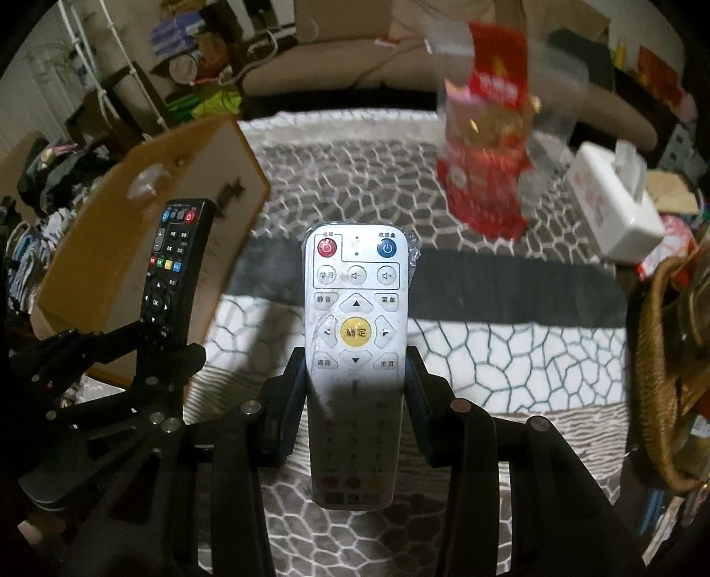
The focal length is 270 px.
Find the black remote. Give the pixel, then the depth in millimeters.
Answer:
[173, 266], 146 millimeters

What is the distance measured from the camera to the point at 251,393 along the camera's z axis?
10.80 inches

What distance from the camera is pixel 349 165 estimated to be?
1.387 feet

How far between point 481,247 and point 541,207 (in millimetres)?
143

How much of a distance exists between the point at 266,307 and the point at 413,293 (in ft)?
0.571

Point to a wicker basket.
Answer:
(657,355)

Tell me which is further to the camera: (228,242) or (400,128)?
(400,128)

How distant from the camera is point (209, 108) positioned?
1058 millimetres

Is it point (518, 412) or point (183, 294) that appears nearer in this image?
point (183, 294)

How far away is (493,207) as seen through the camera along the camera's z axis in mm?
284

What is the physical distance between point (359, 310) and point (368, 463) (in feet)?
0.225

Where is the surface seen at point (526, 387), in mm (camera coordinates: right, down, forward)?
(182, 105, 233)

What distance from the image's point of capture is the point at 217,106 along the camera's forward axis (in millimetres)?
1057

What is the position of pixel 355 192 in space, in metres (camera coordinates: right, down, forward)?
(0.003, -0.140, 0.389)

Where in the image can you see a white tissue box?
(617, 209)

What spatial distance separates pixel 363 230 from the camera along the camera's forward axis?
0.109 metres

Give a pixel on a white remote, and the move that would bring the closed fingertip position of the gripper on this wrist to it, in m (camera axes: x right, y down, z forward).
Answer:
(355, 311), offset (0.000, -0.027, -0.021)

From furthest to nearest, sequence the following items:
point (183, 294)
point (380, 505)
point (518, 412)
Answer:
point (518, 412) > point (183, 294) > point (380, 505)

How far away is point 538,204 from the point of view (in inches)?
13.21

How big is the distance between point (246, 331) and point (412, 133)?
439 mm

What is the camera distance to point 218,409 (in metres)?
0.268

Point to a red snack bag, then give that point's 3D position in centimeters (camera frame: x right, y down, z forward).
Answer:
[488,169], at (14.8, -12.9, 25.4)
